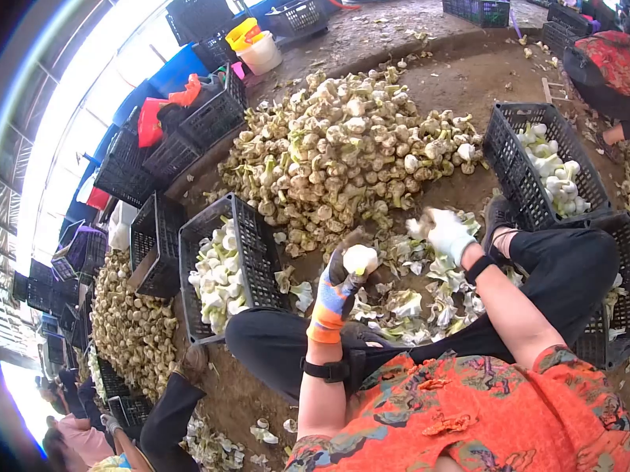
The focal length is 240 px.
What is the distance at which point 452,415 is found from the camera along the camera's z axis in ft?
0.561

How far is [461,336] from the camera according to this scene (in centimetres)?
37.4

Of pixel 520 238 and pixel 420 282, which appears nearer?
pixel 520 238

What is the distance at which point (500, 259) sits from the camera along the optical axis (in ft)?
1.661

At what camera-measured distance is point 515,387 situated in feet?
0.491

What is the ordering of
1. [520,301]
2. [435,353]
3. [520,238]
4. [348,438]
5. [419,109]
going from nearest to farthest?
[348,438] → [520,301] → [435,353] → [520,238] → [419,109]

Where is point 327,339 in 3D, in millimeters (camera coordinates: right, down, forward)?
(15, 161, 356)

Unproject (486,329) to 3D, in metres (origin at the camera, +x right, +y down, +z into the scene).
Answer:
(0.331, 0.186, 0.362)

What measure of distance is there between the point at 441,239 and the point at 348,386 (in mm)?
312

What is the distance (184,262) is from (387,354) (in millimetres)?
695

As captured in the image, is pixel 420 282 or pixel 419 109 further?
pixel 419 109

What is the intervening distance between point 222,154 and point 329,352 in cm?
108.8

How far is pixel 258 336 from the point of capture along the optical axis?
1.388 ft

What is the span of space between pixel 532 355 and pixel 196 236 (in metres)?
1.005

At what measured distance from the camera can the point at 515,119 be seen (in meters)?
0.552

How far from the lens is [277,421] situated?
2.224ft

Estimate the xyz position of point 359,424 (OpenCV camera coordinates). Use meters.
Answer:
(0.042, 0.217, 0.214)

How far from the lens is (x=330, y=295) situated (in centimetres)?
35.1

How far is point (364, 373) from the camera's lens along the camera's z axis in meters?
0.379

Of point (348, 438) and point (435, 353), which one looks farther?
point (435, 353)

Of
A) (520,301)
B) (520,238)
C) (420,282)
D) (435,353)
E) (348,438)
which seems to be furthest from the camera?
(420,282)

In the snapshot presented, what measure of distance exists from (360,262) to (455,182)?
0.620m

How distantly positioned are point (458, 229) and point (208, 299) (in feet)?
2.263
